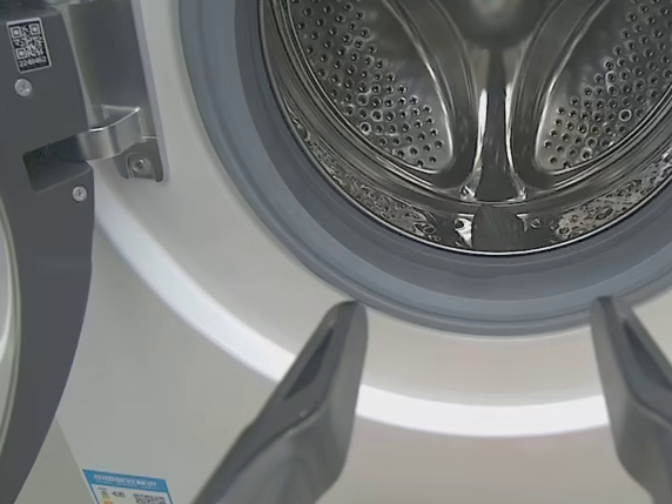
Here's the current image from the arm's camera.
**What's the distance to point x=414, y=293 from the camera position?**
Estimated at 39 centimetres.

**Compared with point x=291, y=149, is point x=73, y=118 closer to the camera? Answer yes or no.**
yes

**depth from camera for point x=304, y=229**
About 38 centimetres from the camera.

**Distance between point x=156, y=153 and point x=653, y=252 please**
Just about 30 centimetres.

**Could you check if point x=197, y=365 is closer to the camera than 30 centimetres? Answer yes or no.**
no

